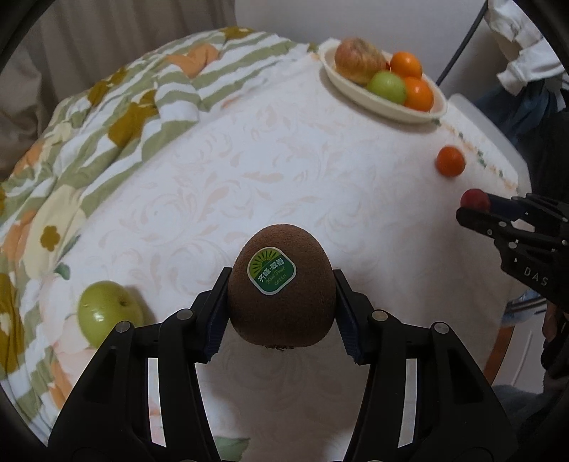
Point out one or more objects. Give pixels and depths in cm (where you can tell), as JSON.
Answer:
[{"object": "kiwi", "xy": [281, 288], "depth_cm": 8.2}, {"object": "patterned blanket", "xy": [89, 124]}, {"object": "green apple", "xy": [107, 313], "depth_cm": 9.4}]

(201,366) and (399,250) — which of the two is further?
(399,250)

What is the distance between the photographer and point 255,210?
0.574 feet

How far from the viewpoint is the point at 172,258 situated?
0.155 metres

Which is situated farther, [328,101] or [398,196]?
[328,101]

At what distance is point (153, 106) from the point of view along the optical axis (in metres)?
0.450

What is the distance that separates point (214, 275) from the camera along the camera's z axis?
0.497ft

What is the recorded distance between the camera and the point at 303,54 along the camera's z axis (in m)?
0.617

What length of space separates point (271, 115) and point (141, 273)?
20.4 centimetres

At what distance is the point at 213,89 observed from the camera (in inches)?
21.54

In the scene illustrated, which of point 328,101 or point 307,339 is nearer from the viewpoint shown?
point 307,339

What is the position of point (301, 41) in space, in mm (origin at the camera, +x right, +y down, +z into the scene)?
(88, -862, 809)

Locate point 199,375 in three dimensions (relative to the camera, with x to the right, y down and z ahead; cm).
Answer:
(-6.0, 11.3, 11.9)

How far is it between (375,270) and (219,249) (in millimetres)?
122

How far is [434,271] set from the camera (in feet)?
0.518

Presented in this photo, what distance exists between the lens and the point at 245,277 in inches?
3.41

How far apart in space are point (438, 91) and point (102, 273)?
1.603 feet

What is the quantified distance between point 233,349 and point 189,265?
0.071 metres
